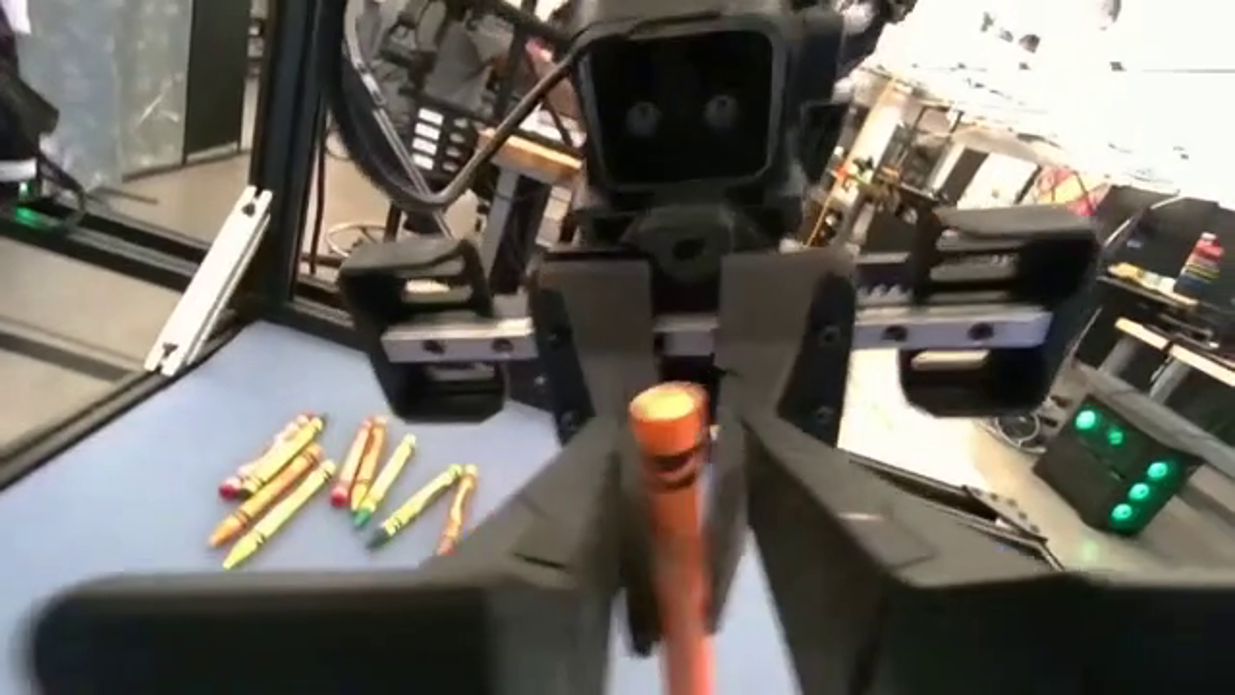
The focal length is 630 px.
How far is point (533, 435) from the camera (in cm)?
49.7
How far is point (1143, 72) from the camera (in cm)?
401.6
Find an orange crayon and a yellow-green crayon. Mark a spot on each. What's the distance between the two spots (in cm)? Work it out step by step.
Orange crayon: at (301, 464), depth: about 37.4 cm
Yellow-green crayon: at (427, 495), depth: about 38.7 cm
Offset across the image: about 7.5 cm
Depth offset = 38.7 - 37.4 = 1.3 cm
Straight-line distance = sqrt(offset across the image^2 + depth offset^2) = sqrt(7.5^2 + 1.3^2) = 7.6 cm
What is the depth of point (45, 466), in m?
0.323
